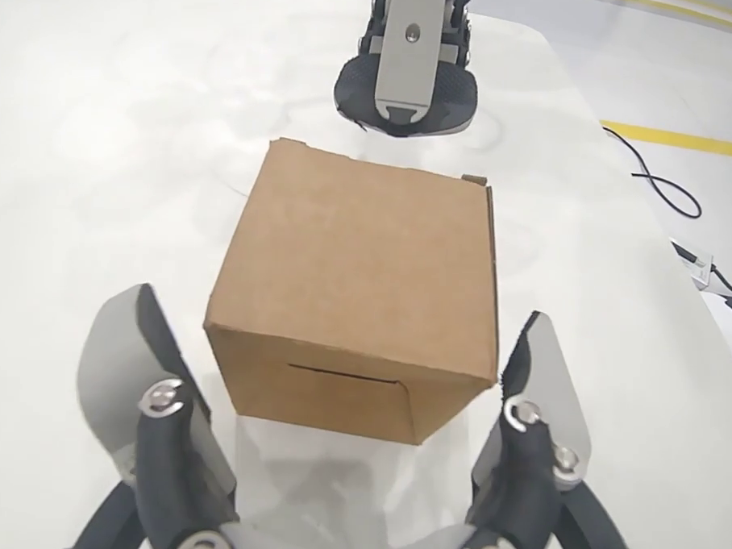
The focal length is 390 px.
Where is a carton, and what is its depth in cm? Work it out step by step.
Pixel: (360, 276)
Edges: (221, 267), (497, 326)
Size in pixels = sqrt((497 - 221)^2 + (326 - 267)^2) = 282 px
Physical size ≈ 7.7 cm
Distance = focal length * physical size / size in pixels = 390 * 7.7 / 282 = 10.6 cm
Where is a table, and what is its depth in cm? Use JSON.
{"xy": [20, 116], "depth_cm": 24.5}
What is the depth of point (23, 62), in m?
0.278
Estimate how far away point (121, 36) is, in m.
0.311
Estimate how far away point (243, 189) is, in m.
0.236
